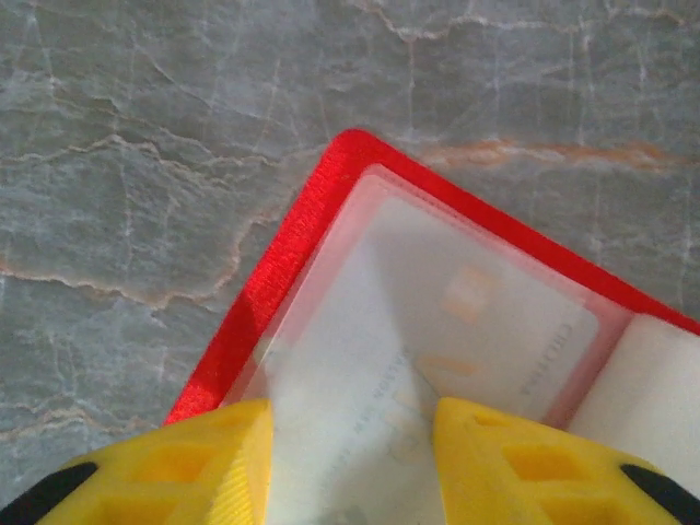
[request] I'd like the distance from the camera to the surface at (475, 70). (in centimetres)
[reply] 9.7 cm
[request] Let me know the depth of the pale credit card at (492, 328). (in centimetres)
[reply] 9.0 cm
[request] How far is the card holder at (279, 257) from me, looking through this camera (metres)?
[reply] 0.098 m
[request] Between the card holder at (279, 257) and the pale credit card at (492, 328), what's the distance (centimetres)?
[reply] 4.9 cm
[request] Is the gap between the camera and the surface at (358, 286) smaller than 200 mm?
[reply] yes
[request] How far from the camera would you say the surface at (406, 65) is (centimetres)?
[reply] 9.9 cm
